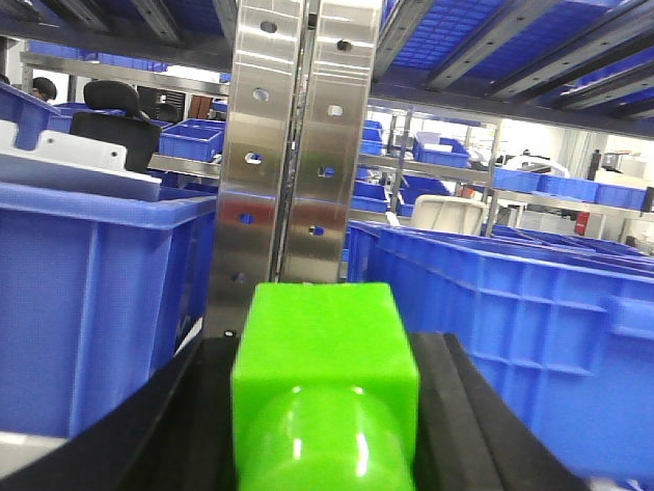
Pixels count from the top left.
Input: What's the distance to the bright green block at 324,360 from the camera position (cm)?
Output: I'd say 8.5 centimeters.
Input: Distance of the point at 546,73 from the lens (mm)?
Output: Maybe 891 millimeters.
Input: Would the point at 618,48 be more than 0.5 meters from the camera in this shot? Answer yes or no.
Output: Yes
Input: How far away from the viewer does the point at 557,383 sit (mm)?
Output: Around 376 millimeters.
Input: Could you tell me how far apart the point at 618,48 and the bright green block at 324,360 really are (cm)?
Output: It's about 90.5 centimeters.
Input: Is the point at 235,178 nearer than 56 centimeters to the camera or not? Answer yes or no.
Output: Yes
